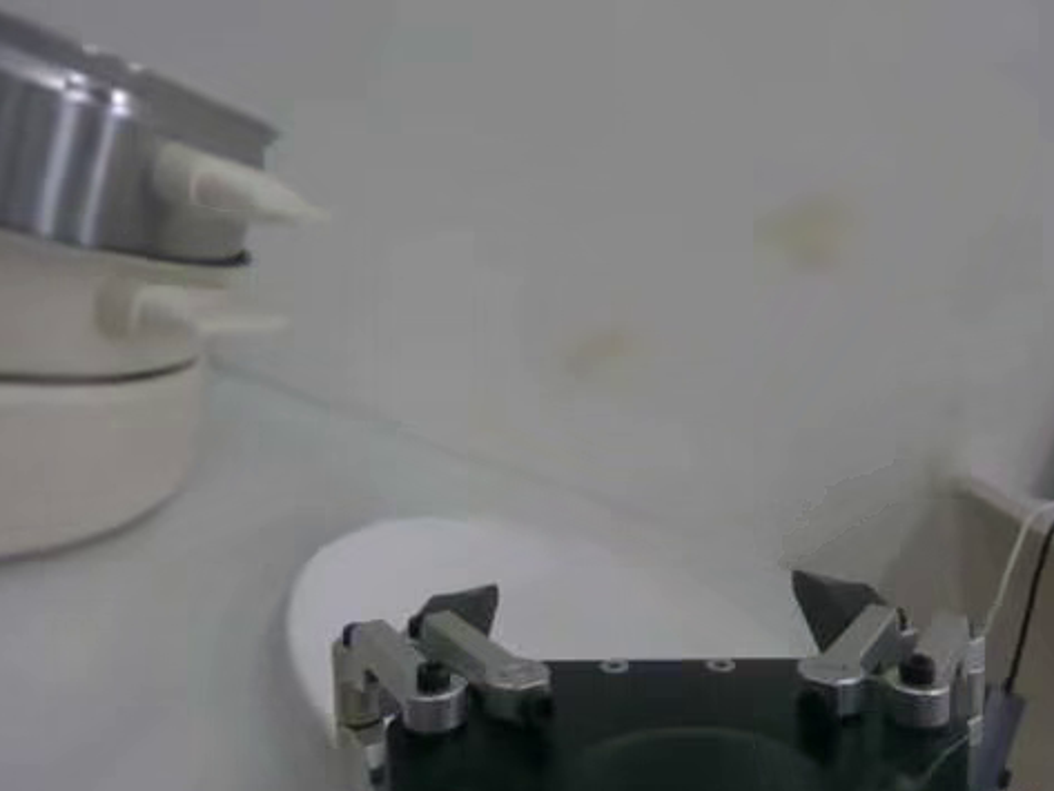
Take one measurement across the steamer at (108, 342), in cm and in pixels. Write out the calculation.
Actual span ~ 21.7 cm
Edge pixels: (108, 54), (108, 531)
Apparent span = 531 - 54 = 477 px
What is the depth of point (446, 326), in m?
0.699
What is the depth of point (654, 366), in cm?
72.2
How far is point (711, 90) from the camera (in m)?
0.677
